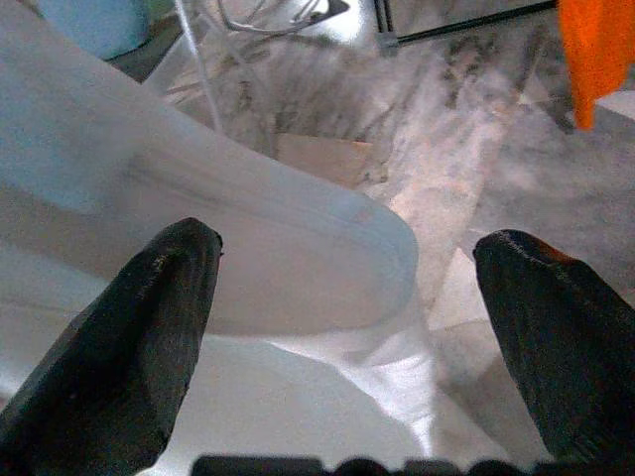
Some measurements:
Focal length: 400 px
### Taking depth into account, what's the distance between pixel column 455, row 254 and pixel column 401, row 109?
approx. 0.437 meters

### Which is the closer of the two, pixel column 344, row 119 or pixel column 485, row 415?
pixel column 485, row 415

### Looking at this photo, is pixel column 547, row 160 or pixel column 401, row 109 farther from where the picture was taken?
pixel column 401, row 109

### Please report the distance between the lens and pixel column 455, row 254.
approx. 0.760 meters

